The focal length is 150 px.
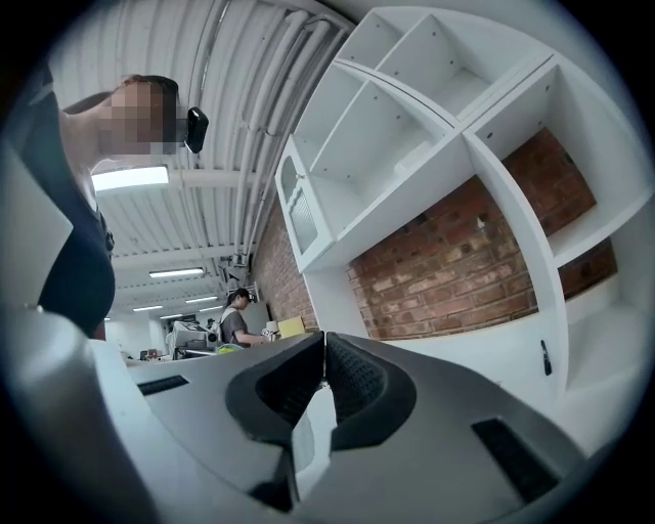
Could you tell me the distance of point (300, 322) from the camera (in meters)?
1.52

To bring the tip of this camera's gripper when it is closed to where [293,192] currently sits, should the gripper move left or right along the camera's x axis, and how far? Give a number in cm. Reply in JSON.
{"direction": "left", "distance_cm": 15.0}

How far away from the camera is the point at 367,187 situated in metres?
0.64

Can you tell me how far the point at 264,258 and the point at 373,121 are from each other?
2.49 metres

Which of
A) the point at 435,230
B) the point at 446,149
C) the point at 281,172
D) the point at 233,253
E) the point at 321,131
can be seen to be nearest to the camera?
the point at 446,149

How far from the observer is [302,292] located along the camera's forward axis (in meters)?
1.44

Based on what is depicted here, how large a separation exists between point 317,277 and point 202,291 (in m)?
4.67

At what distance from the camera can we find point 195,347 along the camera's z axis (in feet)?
0.68

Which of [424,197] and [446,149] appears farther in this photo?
[424,197]

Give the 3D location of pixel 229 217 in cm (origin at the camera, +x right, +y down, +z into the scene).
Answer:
(-165.4, -68.9, 232.6)

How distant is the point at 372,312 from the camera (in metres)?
0.79

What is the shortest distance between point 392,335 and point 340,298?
12.69 inches

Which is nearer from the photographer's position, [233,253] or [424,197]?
[424,197]

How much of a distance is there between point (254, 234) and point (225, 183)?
1068 millimetres

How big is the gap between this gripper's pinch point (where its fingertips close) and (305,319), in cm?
148.4

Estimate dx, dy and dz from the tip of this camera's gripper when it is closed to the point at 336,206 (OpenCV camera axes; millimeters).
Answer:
(40, -246, 451)

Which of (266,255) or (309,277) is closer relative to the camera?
(309,277)

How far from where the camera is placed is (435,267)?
20.13 inches

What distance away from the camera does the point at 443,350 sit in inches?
16.08

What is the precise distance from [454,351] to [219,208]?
9.507 feet

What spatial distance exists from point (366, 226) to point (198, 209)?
2.55 meters

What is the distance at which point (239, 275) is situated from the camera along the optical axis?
12.103 feet

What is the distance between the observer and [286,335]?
1.40 m

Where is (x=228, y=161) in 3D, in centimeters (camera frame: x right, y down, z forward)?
(-116.2, -114.3, 146.4)

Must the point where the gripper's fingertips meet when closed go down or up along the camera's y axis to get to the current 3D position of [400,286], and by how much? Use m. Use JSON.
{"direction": "down", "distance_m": 0.071}

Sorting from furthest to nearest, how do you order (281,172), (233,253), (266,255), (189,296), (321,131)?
1. (189,296)
2. (233,253)
3. (266,255)
4. (281,172)
5. (321,131)

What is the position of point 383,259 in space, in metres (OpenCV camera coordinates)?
(0.263, 0.006, 0.704)
